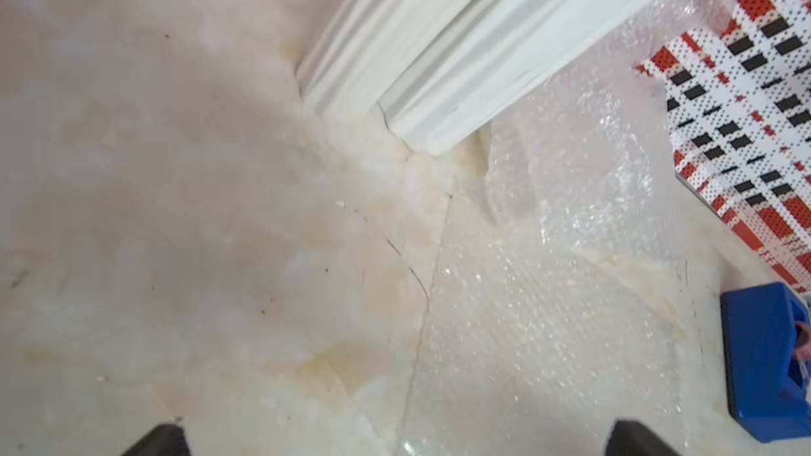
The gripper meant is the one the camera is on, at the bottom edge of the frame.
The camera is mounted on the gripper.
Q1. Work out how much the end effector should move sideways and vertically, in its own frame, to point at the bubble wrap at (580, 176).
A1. right: 5.8in and down: 2.3in

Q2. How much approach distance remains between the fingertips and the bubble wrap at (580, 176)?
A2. approximately 10.2in

